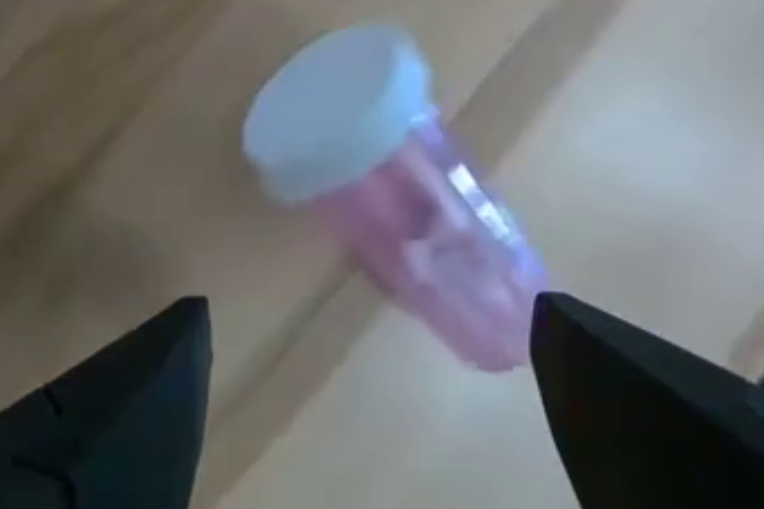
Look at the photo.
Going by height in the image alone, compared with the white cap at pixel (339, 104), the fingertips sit lower.
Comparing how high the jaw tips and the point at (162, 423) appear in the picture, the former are higher.
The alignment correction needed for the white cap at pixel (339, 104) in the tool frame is 0.5 centimetres left and 3.3 centimetres up.
